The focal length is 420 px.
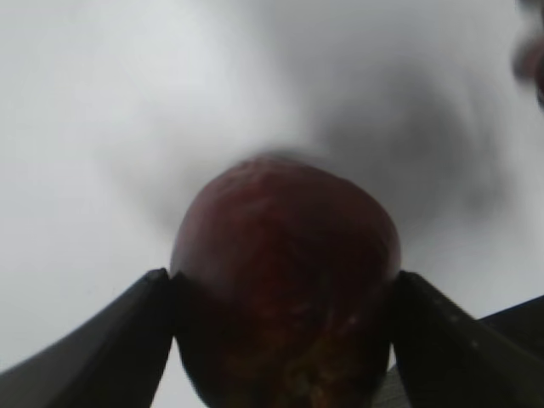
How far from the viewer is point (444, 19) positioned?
129mm

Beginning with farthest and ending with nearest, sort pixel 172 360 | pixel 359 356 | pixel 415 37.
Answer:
pixel 172 360 > pixel 415 37 > pixel 359 356

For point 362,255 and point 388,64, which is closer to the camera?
point 362,255

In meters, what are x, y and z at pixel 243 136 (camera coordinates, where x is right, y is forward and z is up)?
(-0.011, 0.150, 0.020)

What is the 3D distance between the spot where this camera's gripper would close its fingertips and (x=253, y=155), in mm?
58

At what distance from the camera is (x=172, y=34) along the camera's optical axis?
0.135m

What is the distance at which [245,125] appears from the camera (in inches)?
5.84

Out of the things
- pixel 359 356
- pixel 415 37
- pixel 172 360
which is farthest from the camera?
pixel 172 360

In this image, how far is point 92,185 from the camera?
0.164 meters

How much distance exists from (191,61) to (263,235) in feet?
0.235

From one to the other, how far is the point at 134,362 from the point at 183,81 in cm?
9.0

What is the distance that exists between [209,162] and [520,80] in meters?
0.109

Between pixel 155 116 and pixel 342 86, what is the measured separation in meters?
0.066

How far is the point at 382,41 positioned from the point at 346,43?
1.1 centimetres

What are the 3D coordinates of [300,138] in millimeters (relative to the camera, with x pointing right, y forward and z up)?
(9, 150, 19)

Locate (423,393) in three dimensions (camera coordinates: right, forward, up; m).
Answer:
(0.035, 0.100, -0.048)

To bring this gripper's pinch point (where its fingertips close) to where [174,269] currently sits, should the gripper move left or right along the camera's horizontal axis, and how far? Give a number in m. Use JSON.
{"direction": "left", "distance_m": 0.030}

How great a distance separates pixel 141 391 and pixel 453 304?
0.075 m

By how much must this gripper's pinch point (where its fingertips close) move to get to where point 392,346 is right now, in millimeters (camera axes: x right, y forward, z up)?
(32, 0, -12)

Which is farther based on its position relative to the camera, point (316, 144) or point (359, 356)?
point (316, 144)

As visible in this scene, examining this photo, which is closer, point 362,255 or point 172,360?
point 362,255

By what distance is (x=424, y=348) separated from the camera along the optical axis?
0.099 meters

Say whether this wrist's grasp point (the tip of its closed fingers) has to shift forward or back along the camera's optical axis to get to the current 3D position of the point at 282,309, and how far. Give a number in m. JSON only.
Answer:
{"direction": "back", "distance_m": 0.029}

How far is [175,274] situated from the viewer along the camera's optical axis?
0.115 meters

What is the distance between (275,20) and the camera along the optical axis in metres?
0.131

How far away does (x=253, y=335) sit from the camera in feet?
0.303

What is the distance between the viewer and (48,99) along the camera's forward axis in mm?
148
